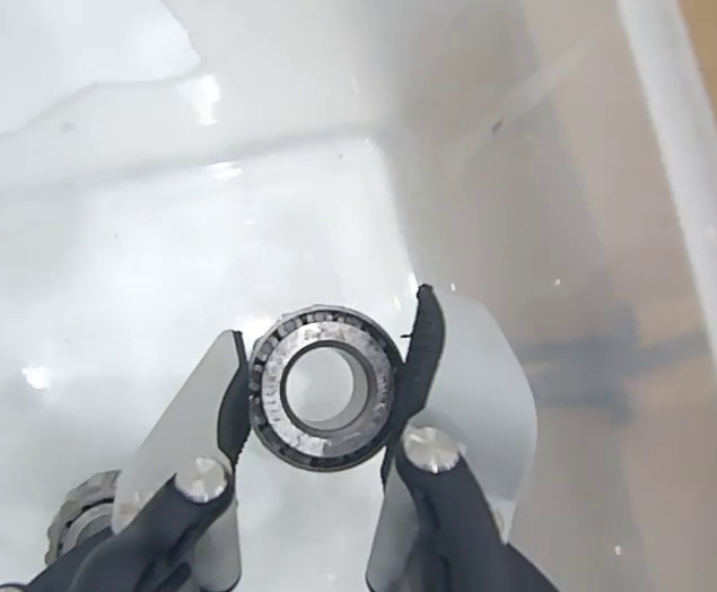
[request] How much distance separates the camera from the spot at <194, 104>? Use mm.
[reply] ~139 millimetres
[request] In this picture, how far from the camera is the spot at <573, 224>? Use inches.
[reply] ~4.5 inches
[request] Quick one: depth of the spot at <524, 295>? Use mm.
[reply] ~133 millimetres
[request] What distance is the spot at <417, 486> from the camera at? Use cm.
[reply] ~8.2 centimetres
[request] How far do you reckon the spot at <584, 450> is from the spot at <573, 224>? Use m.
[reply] ~0.050 metres
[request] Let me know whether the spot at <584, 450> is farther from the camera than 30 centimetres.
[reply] no
